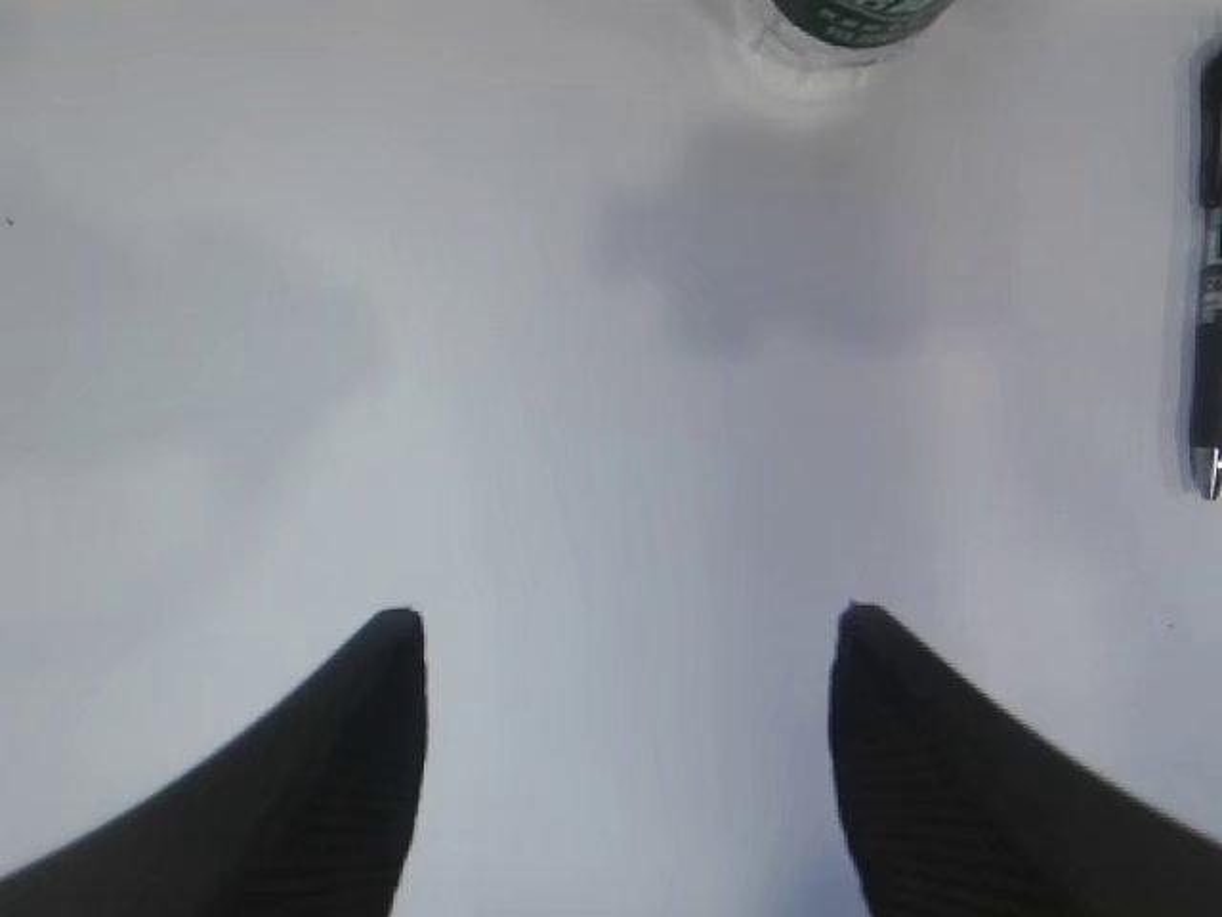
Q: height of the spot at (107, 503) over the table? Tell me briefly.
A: Its height is 0.0 centimetres.
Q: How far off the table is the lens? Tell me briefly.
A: It's 26.9 centimetres up.
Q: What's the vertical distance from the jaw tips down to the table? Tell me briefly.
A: The drop is 15.0 centimetres.
